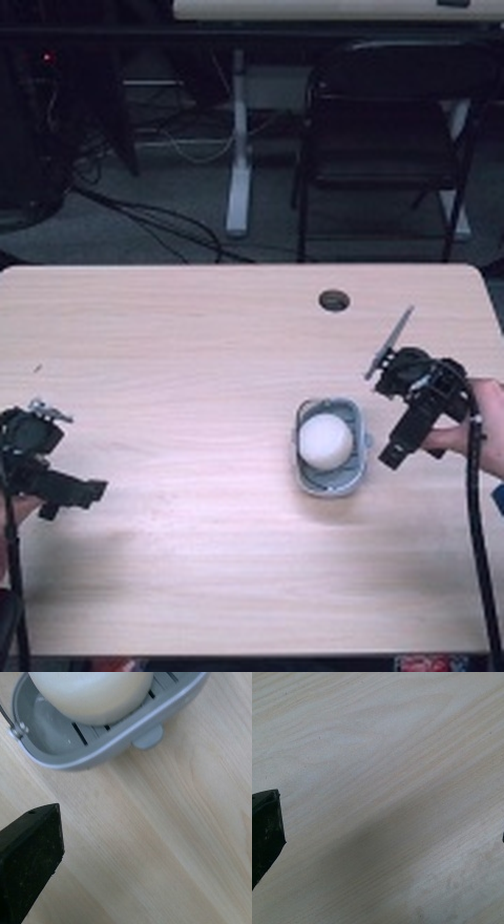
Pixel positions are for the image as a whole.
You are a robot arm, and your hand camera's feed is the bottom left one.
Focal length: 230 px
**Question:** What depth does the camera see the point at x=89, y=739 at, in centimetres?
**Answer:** Roughly 15.2 centimetres

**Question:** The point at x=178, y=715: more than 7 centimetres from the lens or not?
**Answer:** Yes

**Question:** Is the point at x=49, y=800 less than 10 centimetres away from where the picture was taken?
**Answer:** No

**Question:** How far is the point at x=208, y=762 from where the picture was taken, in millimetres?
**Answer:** Roughly 184 millimetres

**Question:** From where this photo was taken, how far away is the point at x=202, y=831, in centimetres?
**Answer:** Roughly 19.5 centimetres

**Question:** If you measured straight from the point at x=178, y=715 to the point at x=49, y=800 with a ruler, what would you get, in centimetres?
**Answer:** Roughly 12.7 centimetres

